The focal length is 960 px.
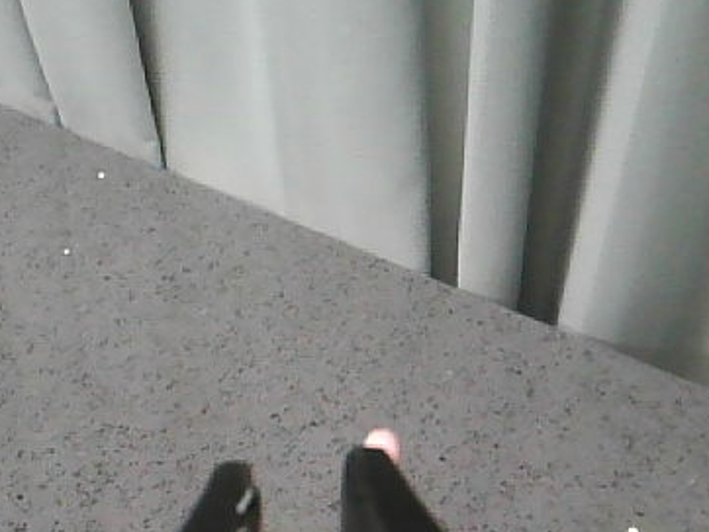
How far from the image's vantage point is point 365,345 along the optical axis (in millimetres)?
494

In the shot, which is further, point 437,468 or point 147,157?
point 147,157

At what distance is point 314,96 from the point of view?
20.06 inches

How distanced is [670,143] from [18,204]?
1.231 ft

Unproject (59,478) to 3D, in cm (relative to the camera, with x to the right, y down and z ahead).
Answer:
(-13.0, 9.4, 41.9)

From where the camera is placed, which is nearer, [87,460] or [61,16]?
[87,460]

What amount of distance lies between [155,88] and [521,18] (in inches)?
10.01

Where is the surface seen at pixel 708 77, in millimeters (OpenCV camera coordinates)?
(151, -81, 426)

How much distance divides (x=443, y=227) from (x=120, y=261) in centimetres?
18.3

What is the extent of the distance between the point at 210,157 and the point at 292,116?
0.297 feet

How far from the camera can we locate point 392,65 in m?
0.481

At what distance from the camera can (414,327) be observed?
505mm

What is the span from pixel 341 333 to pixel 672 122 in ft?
0.615

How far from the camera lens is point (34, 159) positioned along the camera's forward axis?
624mm

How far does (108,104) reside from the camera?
0.609m

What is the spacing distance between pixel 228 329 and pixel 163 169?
0.162m

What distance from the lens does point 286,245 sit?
1.827 ft

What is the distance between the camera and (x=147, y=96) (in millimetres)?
600

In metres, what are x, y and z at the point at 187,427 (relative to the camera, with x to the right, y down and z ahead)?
(-0.078, 0.075, 0.446)

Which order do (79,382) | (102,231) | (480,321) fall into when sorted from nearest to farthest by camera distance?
(79,382), (480,321), (102,231)

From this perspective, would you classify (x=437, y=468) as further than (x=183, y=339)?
No

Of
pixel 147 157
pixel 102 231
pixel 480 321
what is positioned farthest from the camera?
pixel 147 157

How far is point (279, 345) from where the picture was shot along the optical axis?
0.492m
